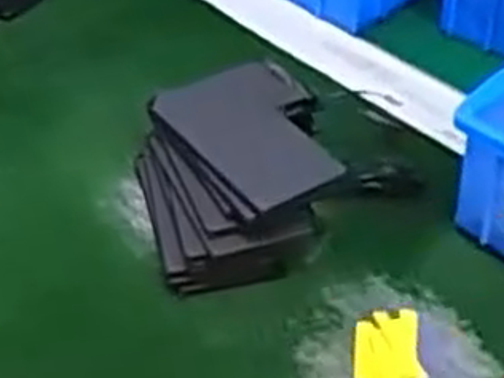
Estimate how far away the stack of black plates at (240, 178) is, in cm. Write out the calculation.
Endpoints: (216, 72), (270, 279)
Physical size ≈ 9.5 cm
Apparent size = √((270 - 216)² + (279 - 72)²) = 214 px
Focal length ≈ 1120 px
Depth = focal length · physical size / apparent size = 1120 · 9.5 / 214 = 49.7 cm
